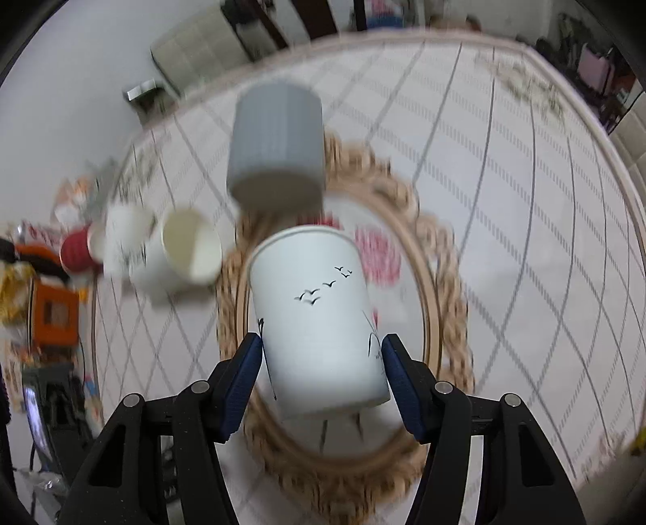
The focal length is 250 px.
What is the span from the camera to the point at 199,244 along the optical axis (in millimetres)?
224

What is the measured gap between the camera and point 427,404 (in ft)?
0.221

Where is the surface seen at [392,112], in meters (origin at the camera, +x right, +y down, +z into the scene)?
(0.077, -0.175, 0.221)

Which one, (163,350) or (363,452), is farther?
(163,350)

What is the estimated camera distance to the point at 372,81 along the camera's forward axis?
0.241 meters

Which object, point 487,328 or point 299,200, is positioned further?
point 299,200

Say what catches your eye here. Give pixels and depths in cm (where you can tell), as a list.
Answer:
- red cup [76, 250]
- grey ribbed cup [279, 149]: 15.6 cm
- white paper cup [315, 318]: 10.5 cm
- open white cup [181, 250]: 20.0 cm

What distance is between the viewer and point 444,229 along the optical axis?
0.182m

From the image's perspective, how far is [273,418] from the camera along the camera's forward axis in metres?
0.184

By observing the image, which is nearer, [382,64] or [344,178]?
[344,178]

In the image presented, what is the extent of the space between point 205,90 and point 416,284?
50.4 cm

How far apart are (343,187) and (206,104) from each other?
0.333 m

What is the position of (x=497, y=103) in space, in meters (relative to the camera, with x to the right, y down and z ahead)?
(0.215, -0.208, 0.191)

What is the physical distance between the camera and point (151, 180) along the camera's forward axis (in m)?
0.316

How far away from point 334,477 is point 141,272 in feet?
0.829

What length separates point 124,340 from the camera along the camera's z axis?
0.845 ft

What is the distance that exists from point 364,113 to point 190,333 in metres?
0.299

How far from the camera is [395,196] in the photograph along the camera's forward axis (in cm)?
19.9
